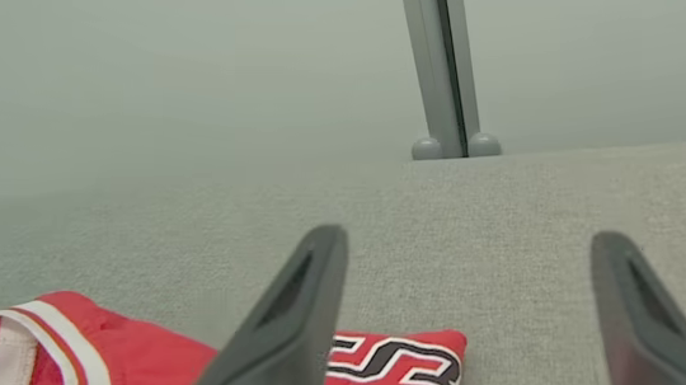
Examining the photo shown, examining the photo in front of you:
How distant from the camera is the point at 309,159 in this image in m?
0.831

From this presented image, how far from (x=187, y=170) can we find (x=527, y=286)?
0.669 metres

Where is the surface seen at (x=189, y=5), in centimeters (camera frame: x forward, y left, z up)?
(76.6, 17.0, 21.3)

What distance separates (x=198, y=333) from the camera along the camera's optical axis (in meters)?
0.333

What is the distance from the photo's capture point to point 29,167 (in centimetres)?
97.1

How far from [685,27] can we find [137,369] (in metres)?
0.603

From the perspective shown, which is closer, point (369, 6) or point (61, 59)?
point (369, 6)

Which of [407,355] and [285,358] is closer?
[285,358]

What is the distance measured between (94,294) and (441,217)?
0.206 metres

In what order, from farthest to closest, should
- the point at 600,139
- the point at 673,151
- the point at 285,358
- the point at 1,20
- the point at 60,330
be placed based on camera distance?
the point at 1,20 → the point at 600,139 → the point at 673,151 → the point at 60,330 → the point at 285,358

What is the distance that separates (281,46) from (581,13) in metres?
0.344

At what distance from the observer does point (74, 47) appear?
2.761ft

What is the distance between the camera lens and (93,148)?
36.23 inches

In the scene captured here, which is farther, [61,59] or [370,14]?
[61,59]

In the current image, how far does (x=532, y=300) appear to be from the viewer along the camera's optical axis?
0.288 metres

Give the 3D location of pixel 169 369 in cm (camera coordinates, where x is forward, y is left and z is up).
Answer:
(26.4, 6.8, -7.1)

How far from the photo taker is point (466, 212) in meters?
0.375

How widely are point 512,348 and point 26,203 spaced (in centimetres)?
46.2

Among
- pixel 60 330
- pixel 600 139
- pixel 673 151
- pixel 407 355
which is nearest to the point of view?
pixel 407 355

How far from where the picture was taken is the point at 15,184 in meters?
0.999

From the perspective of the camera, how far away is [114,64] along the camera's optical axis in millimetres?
838

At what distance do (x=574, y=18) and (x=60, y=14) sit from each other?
605 mm

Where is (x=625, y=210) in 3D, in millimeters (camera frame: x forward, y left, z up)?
(338, -162, -10)
